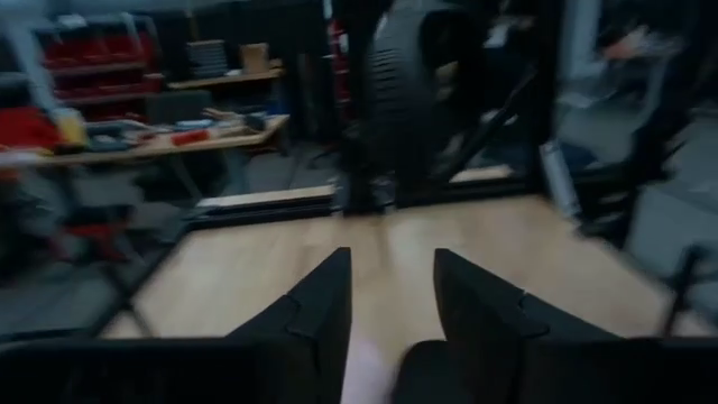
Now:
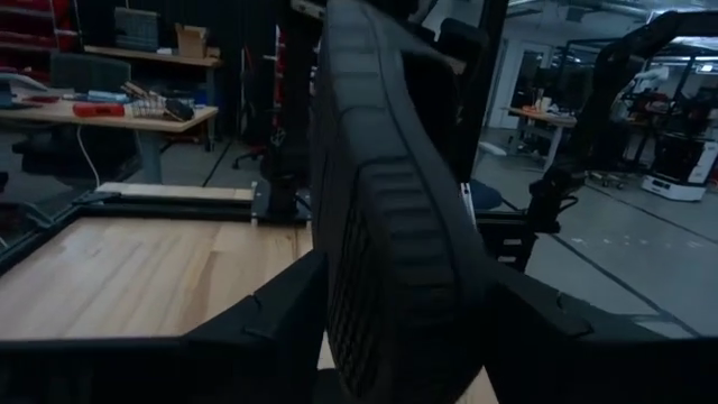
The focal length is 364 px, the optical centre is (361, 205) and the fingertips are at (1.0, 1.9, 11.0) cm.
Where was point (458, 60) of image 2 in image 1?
[524, 16]
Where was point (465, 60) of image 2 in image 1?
[533, 14]
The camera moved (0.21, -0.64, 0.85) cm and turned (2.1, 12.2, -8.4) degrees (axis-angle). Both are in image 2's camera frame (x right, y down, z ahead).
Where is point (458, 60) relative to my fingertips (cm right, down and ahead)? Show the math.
Match in image 1: (524, 16)
Lens distortion: small
Corrected for the turn = (524, 16) rotated by (-2.1, -12.2, 8.4) degrees = (458, 64)
Shift in y = 64 - 60 = 4 px, too small to triangulate
Depth ≈ 28.4 cm
Right of the camera ≈ 7.6 cm
Down from the camera ≈ -11.5 cm
From the fingertips = (right, down, depth) - fingertips = (7.6, -11.5, 28.4) - (1.0, 1.9, 11.0) = (6.6, -13.4, 17.4) cm
Between the fingers? no
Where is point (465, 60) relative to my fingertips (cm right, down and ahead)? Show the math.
Match in image 1: (533, 14)
Lens distortion: small
Corrected for the turn = (533, 14) rotated by (-2.1, -12.2, 8.4) degrees = (466, 64)
Shift in y = 64 - 60 = 4 px, too small to triangulate
Depth ≈ 28.5 cm
Right of the camera ≈ 8.2 cm
Down from the camera ≈ -11.5 cm
From the fingertips = (right, down, depth) - fingertips = (8.2, -11.5, 28.5) - (1.0, 1.9, 11.0) = (7.2, -13.4, 17.5) cm
Between the fingers? no
